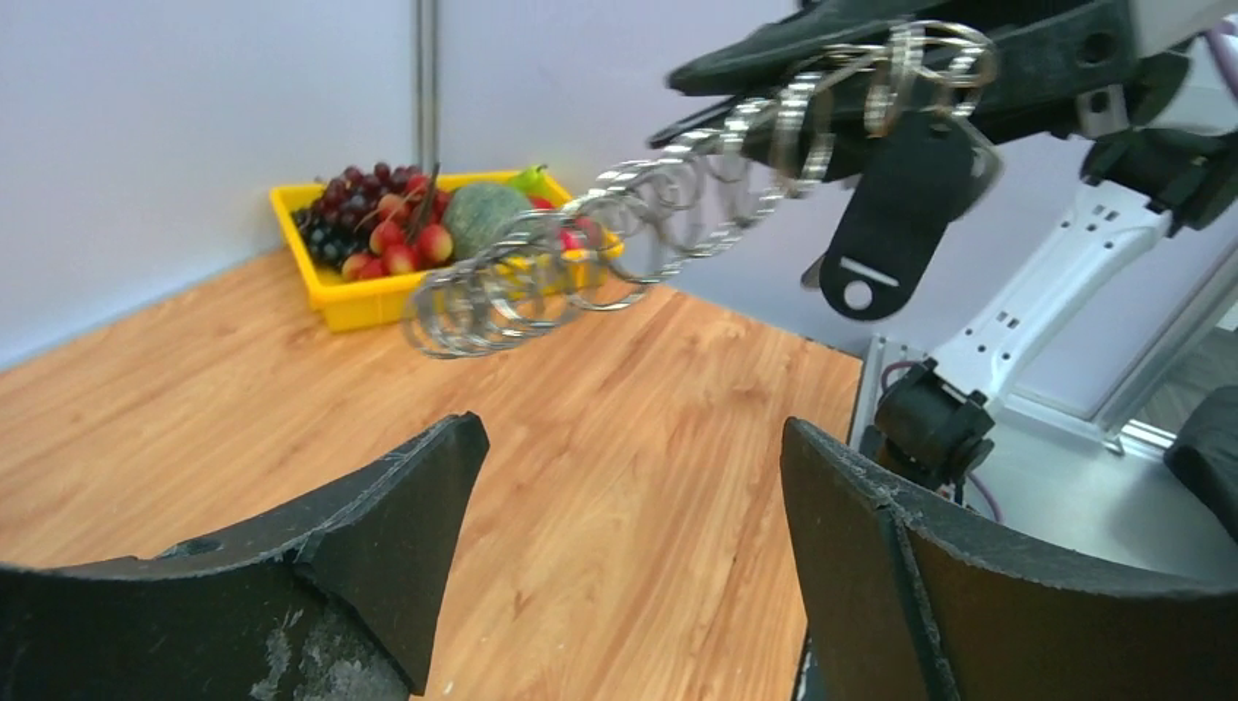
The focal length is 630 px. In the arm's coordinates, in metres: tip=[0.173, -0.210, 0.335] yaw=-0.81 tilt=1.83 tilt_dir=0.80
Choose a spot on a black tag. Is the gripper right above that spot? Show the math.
Black tag: pixel (913, 190)
Where the gripper would land: below the image
Offset right in the image ~ 0.087 m
Offset up in the image ~ 0.084 m
Image right, in the arm's axes = (cos(yaw), sin(yaw)) = (cos(-0.81), sin(-0.81)) = (0.689, -0.724)
Image up, in the arm's axes = (-sin(yaw), cos(yaw)) = (0.724, 0.689)
Move = offset right * image right + offset up * image up = 0.087 * (0.689, -0.724) + 0.084 * (0.724, 0.689) = (0.121, -0.005) m
Goal = tip + move = (0.173, -0.210) + (0.121, -0.005) = (0.294, -0.215) m
Length of the move = sqrt(0.121**2 + (-0.005)**2) = 0.121 m
Lined up (within 0.02 m)? 0.121 >= 0.02, so no
